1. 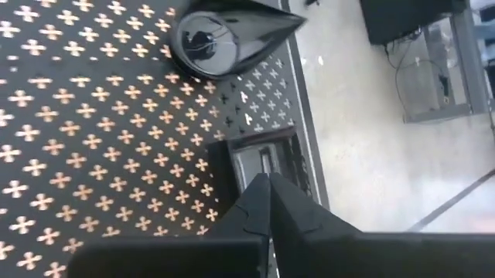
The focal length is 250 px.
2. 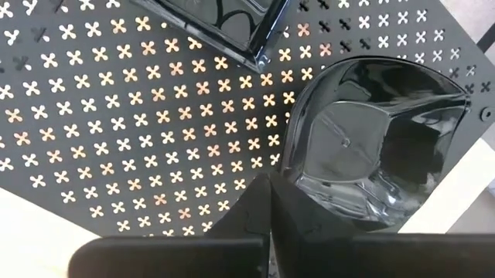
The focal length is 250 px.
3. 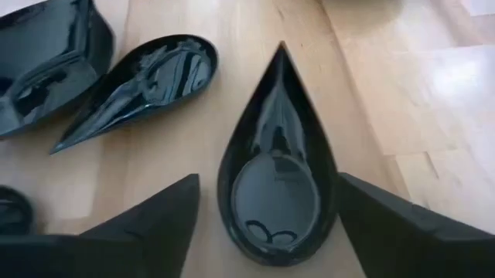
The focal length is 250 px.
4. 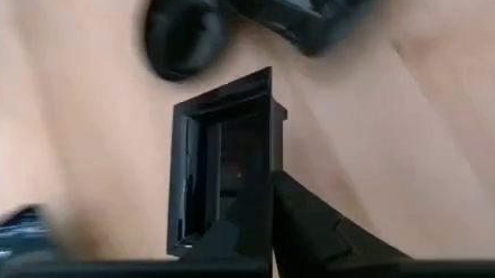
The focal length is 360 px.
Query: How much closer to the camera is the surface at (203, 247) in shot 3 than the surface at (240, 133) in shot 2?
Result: 3.5 centimeters
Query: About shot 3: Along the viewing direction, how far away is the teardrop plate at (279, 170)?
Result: approx. 10.1 centimeters
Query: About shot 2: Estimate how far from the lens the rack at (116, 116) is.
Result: approx. 12.6 centimeters
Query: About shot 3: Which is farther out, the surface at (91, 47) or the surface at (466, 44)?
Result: the surface at (466, 44)
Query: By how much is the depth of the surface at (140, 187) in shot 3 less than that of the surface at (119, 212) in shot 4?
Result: 7.7 centimeters
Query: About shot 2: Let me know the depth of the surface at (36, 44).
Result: approx. 11.3 centimeters
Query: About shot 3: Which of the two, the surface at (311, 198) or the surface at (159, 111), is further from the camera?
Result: the surface at (159, 111)
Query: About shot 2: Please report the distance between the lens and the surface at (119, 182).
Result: approx. 13.3 centimeters
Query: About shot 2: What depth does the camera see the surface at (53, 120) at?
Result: approx. 12.2 centimeters
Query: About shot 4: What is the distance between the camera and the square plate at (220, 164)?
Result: approx. 13.0 centimeters
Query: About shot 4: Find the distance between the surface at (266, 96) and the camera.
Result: approx. 11.8 centimeters
